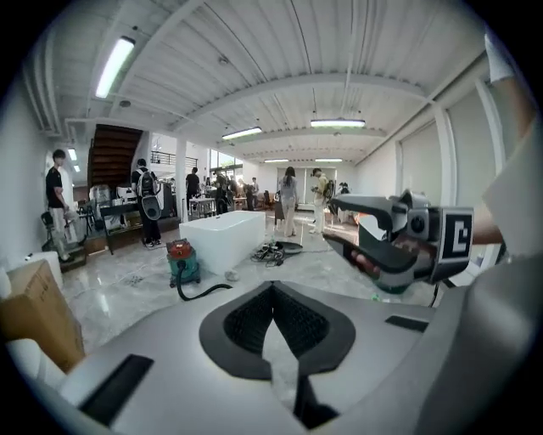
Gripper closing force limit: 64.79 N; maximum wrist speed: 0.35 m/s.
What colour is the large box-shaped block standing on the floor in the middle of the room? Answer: The large block is white.
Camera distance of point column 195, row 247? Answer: roughly 1.48m
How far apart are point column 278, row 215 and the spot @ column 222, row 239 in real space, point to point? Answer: roughly 2.63m
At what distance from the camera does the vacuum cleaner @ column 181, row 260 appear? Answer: roughly 1.13m
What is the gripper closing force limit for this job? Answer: 64.79 N
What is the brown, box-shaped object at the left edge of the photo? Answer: It is a cardboard box.
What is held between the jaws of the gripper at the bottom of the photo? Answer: Nothing is held between the jaws; the gripper is open and empty.
